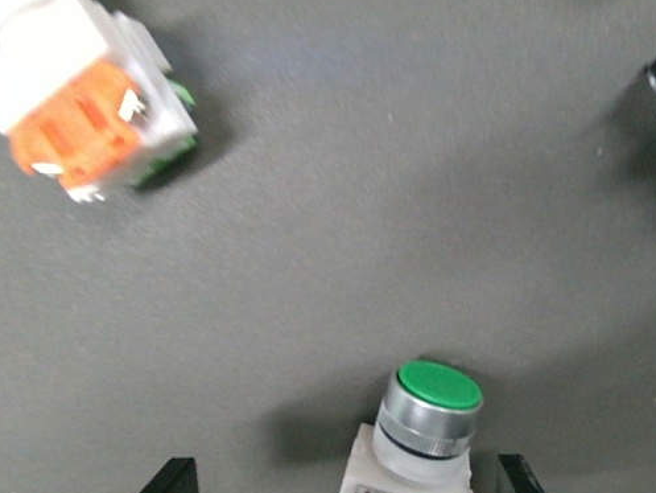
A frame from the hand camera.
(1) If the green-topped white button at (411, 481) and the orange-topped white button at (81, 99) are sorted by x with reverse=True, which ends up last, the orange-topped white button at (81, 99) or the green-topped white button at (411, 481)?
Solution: the orange-topped white button
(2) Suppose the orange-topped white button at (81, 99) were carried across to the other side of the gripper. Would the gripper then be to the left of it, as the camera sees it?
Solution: yes
